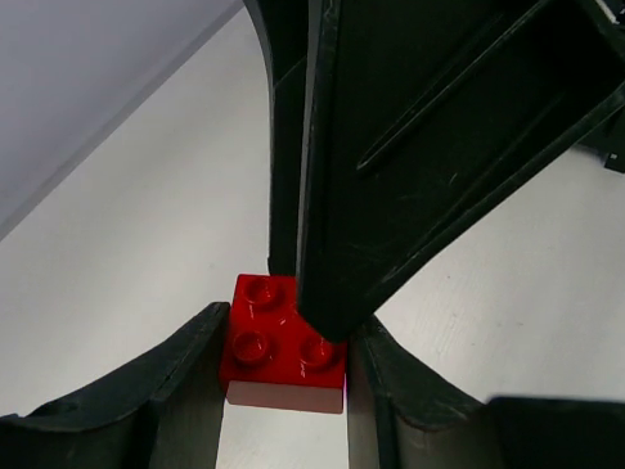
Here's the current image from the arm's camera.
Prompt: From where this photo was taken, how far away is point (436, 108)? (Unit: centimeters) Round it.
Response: 10 cm

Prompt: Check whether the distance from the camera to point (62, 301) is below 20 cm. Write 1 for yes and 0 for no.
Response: 0

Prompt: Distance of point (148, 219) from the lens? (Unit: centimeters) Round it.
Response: 50 cm

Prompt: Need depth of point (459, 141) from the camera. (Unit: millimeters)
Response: 102 mm

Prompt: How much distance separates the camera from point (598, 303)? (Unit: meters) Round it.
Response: 0.41 m

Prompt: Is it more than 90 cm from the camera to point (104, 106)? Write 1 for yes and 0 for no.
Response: 0

